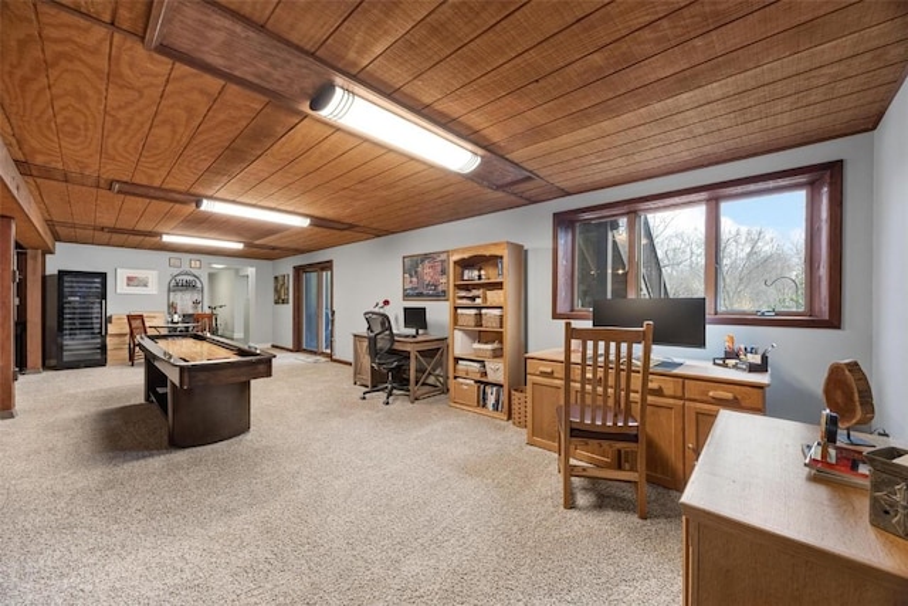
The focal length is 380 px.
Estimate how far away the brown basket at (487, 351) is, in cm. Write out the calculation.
Opposite edges: (472, 350), (502, 350)
True size ≈ 33.0 cm
Size in the image = 502 - 472 = 30 px
Distance from the camera = focal length * true size / size in the image = 380 * 33.0 / 30 = 418.0 cm
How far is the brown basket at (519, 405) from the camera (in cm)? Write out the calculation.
Opposite edges: (520, 387), (519, 428)
True size ≈ 40.2 cm
Size in the image = sqrt((520 - 519)^2 + (428 - 387)^2) = 41 px
Distance from the camera = focal length * true size / size in the image = 380 * 40.2 / 41 = 372.6 cm
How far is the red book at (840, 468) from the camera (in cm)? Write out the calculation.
Opposite edges: (802, 454), (869, 469)
True size ≈ 20.5 cm
Size in the image = sqrt((869 - 802)^2 + (469 - 454)^2) = 69 px
Distance from the camera = focal length * true size / size in the image = 380 * 20.5 / 69 = 112.9 cm
